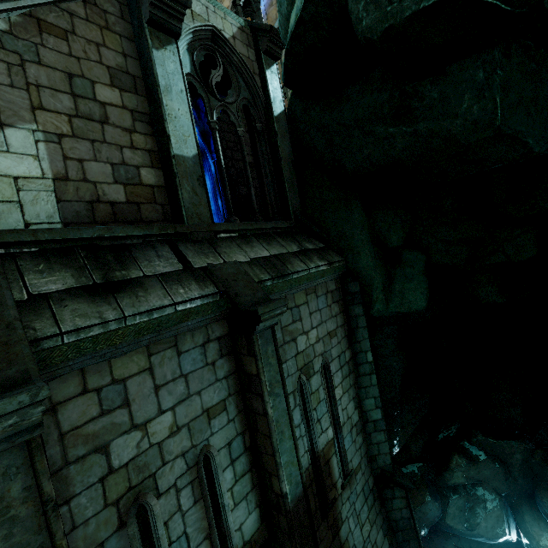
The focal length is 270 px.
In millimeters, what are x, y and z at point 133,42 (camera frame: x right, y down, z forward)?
(-2570, -4227, 5000)

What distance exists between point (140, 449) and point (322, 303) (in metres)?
4.68

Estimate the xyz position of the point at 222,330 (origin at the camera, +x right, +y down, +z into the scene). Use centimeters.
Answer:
(-86, 94, 454)

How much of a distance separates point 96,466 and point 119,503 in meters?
0.57

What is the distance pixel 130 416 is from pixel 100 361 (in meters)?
0.80

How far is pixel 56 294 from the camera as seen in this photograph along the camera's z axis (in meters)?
3.10

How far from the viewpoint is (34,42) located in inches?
155

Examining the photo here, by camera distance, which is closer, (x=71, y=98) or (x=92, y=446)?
(x=92, y=446)

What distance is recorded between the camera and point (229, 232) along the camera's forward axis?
5676 mm

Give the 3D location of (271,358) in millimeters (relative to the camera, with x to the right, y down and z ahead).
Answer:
(-49, 1392, 4523)

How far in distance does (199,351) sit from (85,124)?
3.97m

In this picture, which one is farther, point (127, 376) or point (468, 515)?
point (468, 515)

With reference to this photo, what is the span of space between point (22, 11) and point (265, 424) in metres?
7.00

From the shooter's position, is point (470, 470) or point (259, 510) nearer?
point (259, 510)

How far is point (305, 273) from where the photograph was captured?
20.0 ft

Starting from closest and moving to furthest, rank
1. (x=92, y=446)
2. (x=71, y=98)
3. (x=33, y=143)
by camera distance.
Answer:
(x=92, y=446) → (x=33, y=143) → (x=71, y=98)

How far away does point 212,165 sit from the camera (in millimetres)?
9203

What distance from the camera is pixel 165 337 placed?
12.4ft

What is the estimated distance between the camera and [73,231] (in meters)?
3.64

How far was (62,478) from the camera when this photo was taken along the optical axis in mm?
2867

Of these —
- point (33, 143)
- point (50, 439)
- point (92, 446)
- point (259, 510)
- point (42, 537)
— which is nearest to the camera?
point (42, 537)

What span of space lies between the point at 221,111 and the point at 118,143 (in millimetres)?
5586

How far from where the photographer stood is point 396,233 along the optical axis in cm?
707
